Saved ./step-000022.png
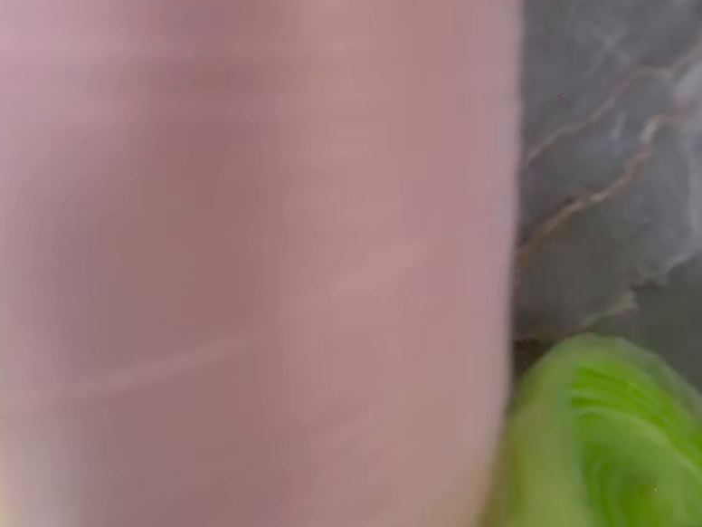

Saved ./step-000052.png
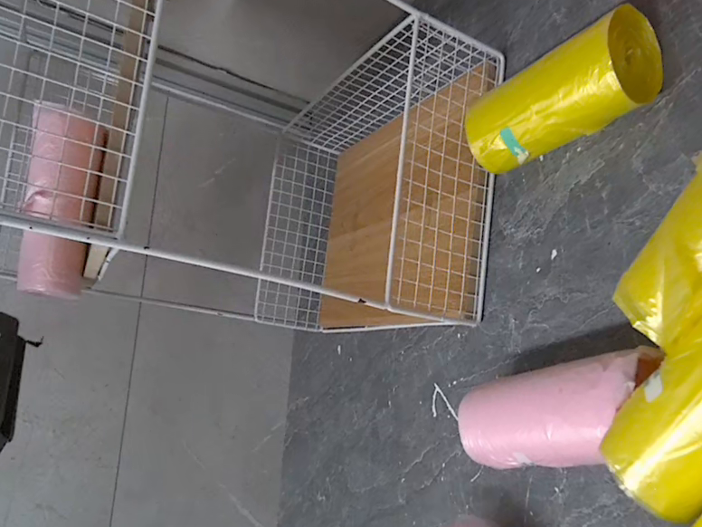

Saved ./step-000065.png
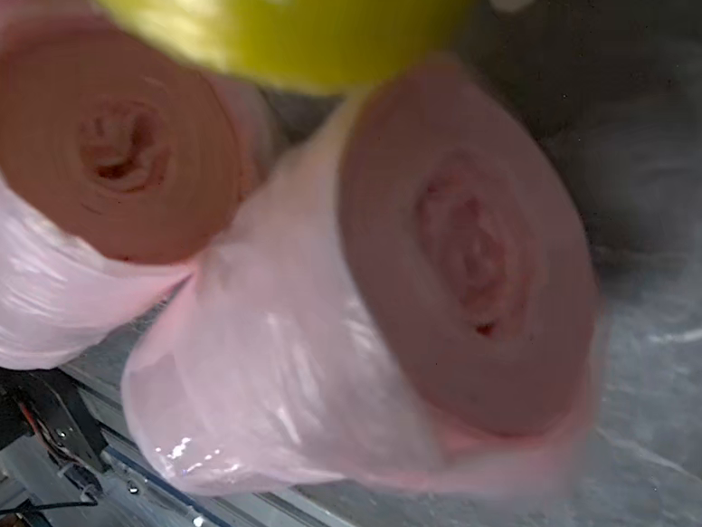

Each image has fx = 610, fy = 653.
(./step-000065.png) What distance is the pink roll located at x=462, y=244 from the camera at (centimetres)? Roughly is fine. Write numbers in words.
Eight centimetres.
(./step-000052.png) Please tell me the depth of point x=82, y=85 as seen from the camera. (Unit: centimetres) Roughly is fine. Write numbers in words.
Eighty-four centimetres.
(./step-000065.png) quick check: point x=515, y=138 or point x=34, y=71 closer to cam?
Point x=515, y=138.
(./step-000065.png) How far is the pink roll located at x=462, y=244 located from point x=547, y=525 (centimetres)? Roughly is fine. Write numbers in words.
Nine centimetres.
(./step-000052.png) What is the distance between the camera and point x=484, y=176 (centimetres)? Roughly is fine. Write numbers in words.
Forty-six centimetres.
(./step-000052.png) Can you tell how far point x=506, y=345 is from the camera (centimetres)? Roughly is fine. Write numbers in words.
Forty-one centimetres.
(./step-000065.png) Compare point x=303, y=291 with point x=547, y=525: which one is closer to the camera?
Point x=303, y=291.
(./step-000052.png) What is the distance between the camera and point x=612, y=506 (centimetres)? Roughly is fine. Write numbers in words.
Thirty-one centimetres.
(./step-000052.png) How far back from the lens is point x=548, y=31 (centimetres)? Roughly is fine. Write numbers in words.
Forty-three centimetres.
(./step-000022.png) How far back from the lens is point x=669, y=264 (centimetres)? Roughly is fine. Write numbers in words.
Seven centimetres.
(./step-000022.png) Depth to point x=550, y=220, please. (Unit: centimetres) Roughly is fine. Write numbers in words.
Seven centimetres.
